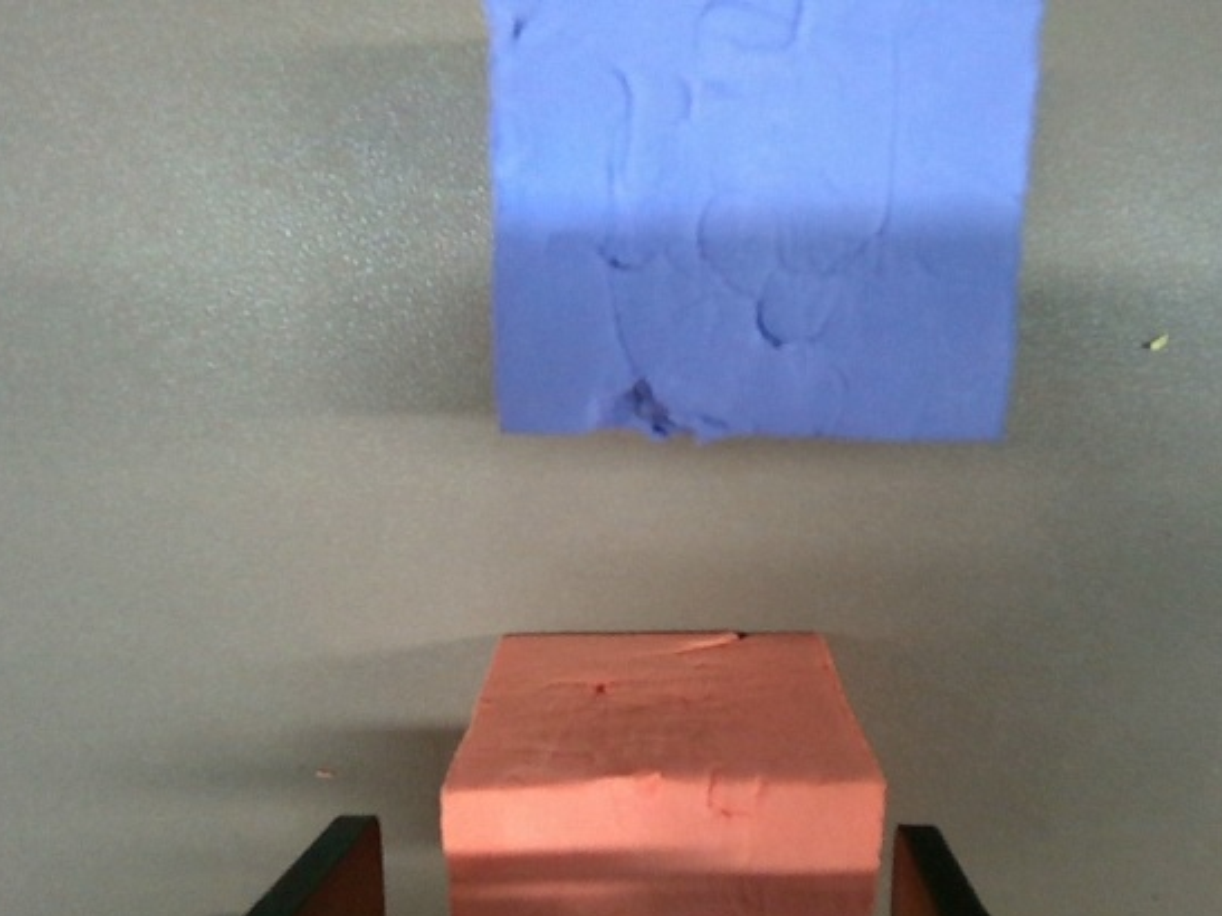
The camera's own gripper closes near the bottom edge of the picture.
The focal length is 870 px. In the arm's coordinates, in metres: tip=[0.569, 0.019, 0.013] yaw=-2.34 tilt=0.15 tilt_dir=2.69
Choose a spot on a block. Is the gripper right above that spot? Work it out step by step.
Block: pixel (664, 798)
Going straight down, the gripper lands at: (638, 873)
Offset right in the picture ≈ 0.006 m
Offset up in the picture ≈ 0.037 m
Picture right, in the arm's axes = (cos(yaw), sin(yaw)) = (cos(-2.34), sin(-2.34)) = (-0.696, -0.718)
Picture up, in the arm's axes = (-sin(yaw), cos(yaw)) = (0.718, -0.696)
Move = offset right · picture right + offset up · picture up = 0.006 · (-0.696, -0.718) + 0.037 · (0.718, -0.696) = (0.022, -0.030) m
Goal = tip + move = (0.569, 0.019) + (0.022, -0.030) = (0.591, -0.011) m
Length of the move = √(0.022² + (-0.030)²) = 0.037 m
Lined up (within 0.02 m)? 0.037 ≥ 0.02, so no
